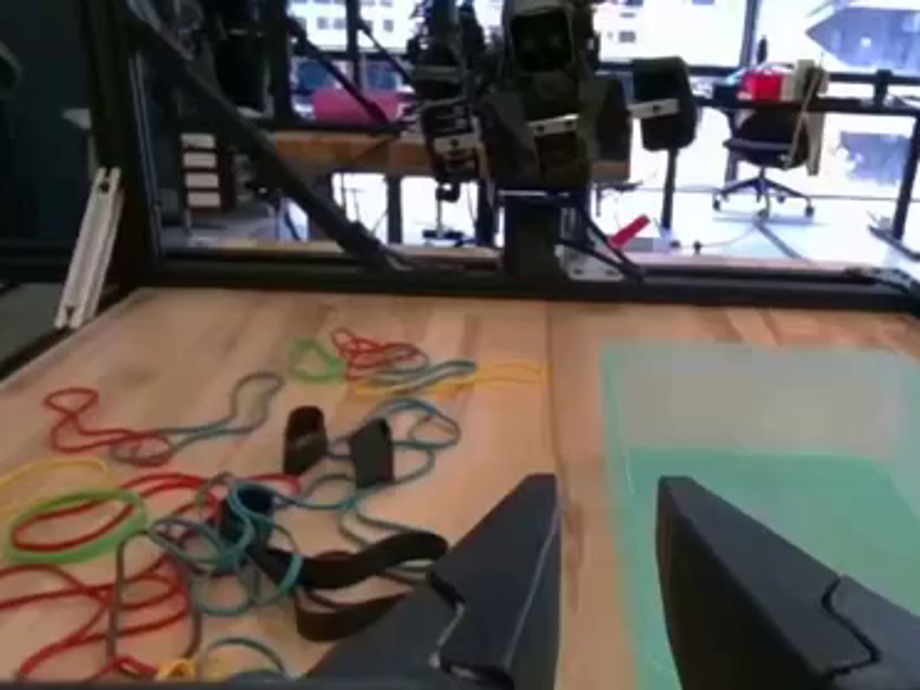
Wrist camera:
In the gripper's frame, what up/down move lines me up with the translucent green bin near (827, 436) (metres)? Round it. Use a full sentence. For the arm to point straight at the translucent green bin near (827, 436), its up/down shift in gripper coordinates is 0.16 metres down.
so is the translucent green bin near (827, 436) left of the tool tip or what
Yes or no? No.
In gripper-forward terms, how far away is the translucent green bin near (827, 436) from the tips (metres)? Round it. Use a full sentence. The remaining forward travel before the fingers are even with the translucent green bin near (827, 436) is 0.38 metres.
